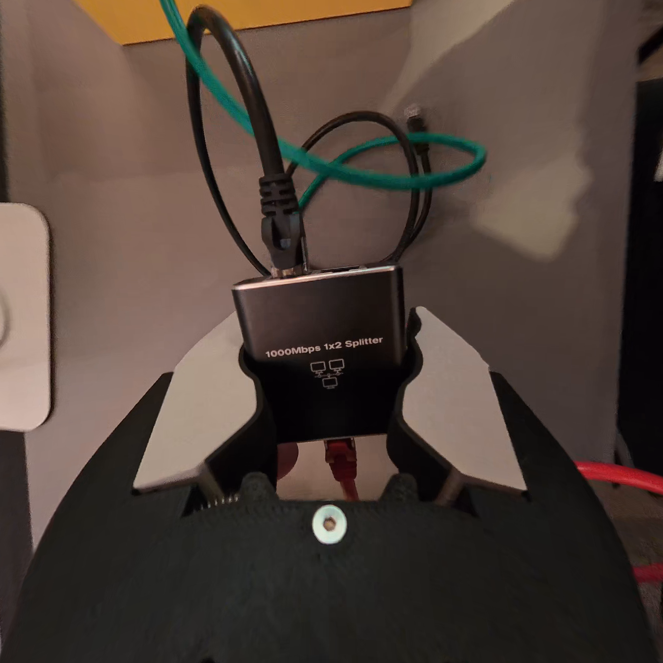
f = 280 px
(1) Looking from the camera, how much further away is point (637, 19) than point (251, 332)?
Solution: around 13.9 centimeters
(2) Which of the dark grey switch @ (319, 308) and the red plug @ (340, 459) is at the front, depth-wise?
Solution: the dark grey switch
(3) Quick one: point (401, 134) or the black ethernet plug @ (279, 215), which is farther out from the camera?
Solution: point (401, 134)
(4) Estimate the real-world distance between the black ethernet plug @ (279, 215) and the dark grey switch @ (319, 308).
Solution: around 3.0 centimeters
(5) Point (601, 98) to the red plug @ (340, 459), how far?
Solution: around 35.2 centimeters
